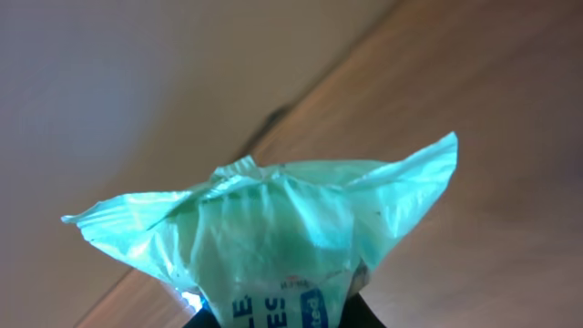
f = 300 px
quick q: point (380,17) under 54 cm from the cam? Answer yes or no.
yes
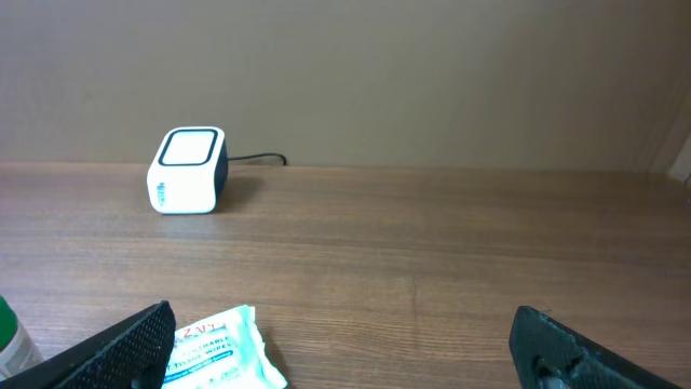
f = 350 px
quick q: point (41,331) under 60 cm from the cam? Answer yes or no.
yes
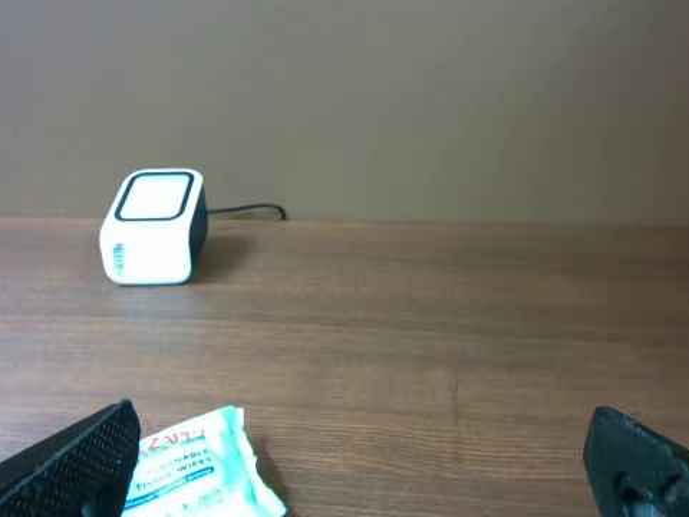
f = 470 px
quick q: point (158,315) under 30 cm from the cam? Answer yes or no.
no
